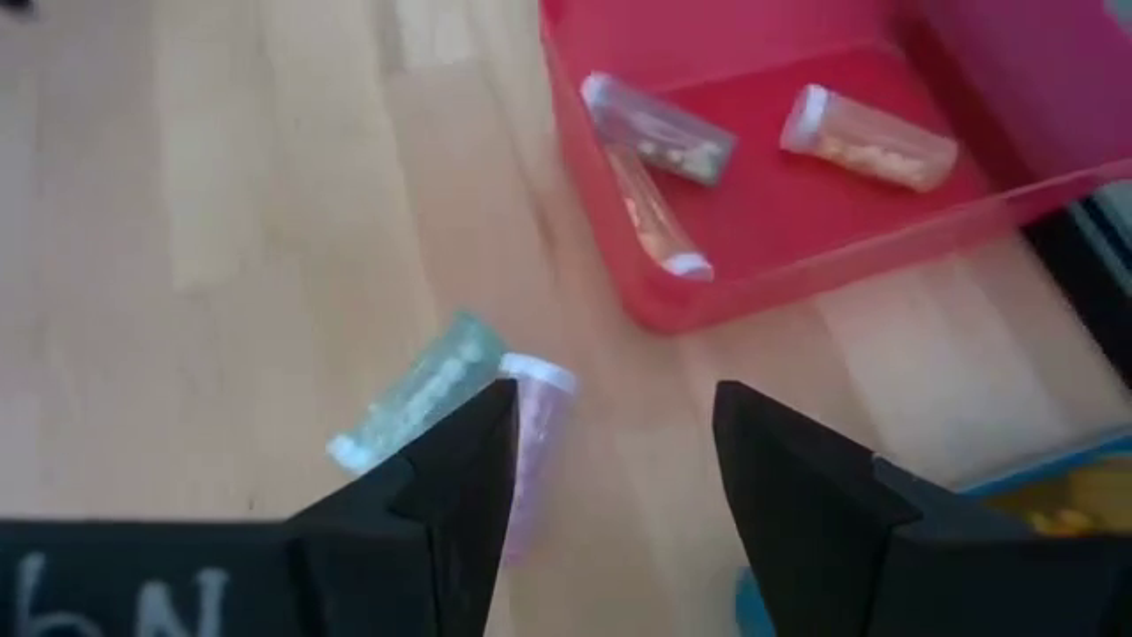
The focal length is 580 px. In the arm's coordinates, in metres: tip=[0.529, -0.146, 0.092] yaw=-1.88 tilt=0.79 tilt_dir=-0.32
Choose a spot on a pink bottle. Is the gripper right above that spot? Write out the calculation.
Pink bottle: at (533, 445)
Going straight down, the gripper lands at: (591, 489)
Gap right in the picture ≈ -0.020 m
Gap up in the picture ≈ 0.011 m
Picture right, in the arm's axes = (cos(yaw), sin(yaw)) = (cos(-1.88), sin(-1.88)) = (-0.304, -0.953)
Picture up, in the arm's axes = (-sin(yaw), cos(yaw)) = (0.953, -0.304)
Move = gap right × picture right + gap up × picture up = -0.020 × (-0.304, -0.953) + 0.011 × (0.953, -0.304) = (0.017, 0.016) m
New position = tip + move = (0.529, -0.146) + (0.017, 0.016) = (0.546, -0.130) m
Length of the move = √(0.017² + 0.016²) = 0.023 m
Lined up (within 0.02 m)? 0.023 ≥ 0.02, so no
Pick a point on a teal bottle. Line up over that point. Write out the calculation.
Teal bottle: at (416, 393)
Going straight down, the gripper lands at: (591, 489)
Gap right in the picture ≈ -0.058 m
Gap up in the picture ≈ 0.027 m
Picture right, in the arm's axes = (cos(yaw), sin(yaw)) = (cos(-1.88), sin(-1.88)) = (-0.304, -0.953)
Picture up, in the arm's axes = (-sin(yaw), cos(yaw)) = (0.953, -0.304)
Move = gap right × picture right + gap up × picture up = -0.058 × (-0.304, -0.953) + 0.027 × (0.953, -0.304) = (0.043, 0.047) m
New position = tip + move = (0.529, -0.146) + (0.043, 0.047) = (0.572, -0.099) m
Length of the move = √(0.043² + 0.047²) = 0.064 m
Lined up already (within 0.02 m)? 0.064 ≥ 0.02, so no
